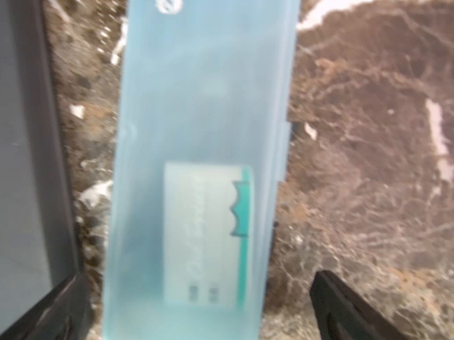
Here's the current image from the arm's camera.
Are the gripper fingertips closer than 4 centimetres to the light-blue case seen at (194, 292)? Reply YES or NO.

YES

